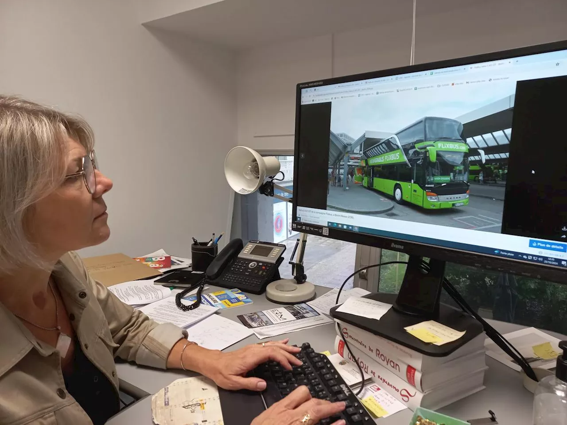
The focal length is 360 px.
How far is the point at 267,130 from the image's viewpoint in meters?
2.60

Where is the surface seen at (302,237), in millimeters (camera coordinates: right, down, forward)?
(68, 89, 1281)

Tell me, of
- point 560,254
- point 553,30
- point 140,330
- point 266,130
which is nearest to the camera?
point 560,254

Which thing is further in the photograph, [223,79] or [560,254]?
[223,79]

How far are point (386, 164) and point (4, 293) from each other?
892 mm

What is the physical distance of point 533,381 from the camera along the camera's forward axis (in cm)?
75

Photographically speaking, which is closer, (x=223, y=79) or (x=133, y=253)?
(x=133, y=253)

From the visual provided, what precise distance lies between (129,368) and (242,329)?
0.31m

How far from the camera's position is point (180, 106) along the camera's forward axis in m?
2.37

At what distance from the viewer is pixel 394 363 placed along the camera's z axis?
2.45 feet

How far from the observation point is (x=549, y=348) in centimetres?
88

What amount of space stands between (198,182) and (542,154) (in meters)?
2.19

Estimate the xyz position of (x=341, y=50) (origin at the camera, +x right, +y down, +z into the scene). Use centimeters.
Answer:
(35, -98, 219)

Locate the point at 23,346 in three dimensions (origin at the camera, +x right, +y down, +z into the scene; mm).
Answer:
(-481, 249, 670)

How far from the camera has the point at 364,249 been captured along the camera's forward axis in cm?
213

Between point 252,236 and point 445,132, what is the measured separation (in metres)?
2.26

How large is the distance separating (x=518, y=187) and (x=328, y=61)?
1.79m

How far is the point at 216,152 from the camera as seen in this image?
2.66m

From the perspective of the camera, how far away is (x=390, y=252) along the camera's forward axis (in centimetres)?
206

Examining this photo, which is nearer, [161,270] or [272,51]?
[161,270]

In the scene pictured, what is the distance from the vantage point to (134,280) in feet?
4.83

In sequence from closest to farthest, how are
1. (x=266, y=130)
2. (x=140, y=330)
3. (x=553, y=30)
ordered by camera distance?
(x=140, y=330) < (x=553, y=30) < (x=266, y=130)

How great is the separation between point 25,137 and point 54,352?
0.42 meters
